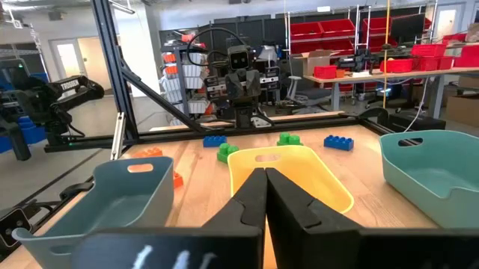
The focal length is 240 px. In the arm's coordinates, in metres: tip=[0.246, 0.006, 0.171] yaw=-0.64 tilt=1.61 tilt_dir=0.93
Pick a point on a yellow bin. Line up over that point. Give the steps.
Yellow bin: at (295, 160)
Where the gripper would land: below the picture
Offset right in the picture ≈ 0.074 m
Offset up in the picture ≈ 0.292 m
Picture right, in the arm's axes = (cos(yaw), sin(yaw)) = (cos(-0.64), sin(-0.64)) = (0.802, -0.597)
Picture up, in the arm's axes = (-sin(yaw), cos(yaw)) = (0.597, 0.802)
Move = offset right × picture right + offset up × picture up = 0.074 × (0.802, -0.597) + 0.292 × (0.597, 0.802) = (0.234, 0.190) m
Goal = tip + move = (0.246, 0.006) + (0.234, 0.190) = (0.480, 0.196) m
Length of the move = √(0.234² + 0.190²) = 0.301 m
Lined up before moving (within 0.02 m)? 0.301 ≥ 0.02, so no
